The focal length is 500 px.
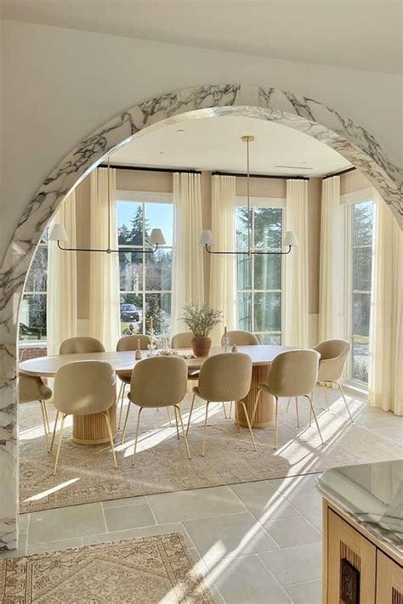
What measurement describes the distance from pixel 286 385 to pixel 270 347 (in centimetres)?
108

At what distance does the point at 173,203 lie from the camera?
21.9ft

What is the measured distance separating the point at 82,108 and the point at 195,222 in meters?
3.85

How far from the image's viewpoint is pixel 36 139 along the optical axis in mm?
2812

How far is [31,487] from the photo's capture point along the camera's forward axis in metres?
3.65

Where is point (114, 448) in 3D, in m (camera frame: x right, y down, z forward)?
(-0.76, 1.27, 4.37)

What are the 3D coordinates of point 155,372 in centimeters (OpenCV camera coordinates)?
(-37, 57, 404)

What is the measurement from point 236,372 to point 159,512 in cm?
140

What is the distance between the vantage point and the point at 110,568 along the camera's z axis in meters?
2.61

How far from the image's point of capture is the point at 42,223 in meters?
2.80

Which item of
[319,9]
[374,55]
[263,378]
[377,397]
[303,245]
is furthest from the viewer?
[303,245]

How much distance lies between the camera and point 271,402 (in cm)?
514

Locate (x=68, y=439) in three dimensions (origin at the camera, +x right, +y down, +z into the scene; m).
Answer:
(-1.24, 1.29, 4.69)

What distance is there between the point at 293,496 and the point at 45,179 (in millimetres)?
2615

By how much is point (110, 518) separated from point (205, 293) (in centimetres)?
401

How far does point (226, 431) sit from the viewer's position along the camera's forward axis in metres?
4.97

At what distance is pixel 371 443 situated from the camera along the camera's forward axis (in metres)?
4.56

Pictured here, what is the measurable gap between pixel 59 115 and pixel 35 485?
2573 millimetres

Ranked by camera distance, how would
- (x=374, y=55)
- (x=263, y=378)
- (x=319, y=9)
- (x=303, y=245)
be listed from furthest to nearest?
(x=303, y=245) → (x=263, y=378) → (x=374, y=55) → (x=319, y=9)

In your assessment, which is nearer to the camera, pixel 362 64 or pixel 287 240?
pixel 362 64

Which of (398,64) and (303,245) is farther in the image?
(303,245)

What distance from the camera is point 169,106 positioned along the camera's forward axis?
9.79ft

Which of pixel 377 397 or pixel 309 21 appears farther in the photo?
pixel 377 397
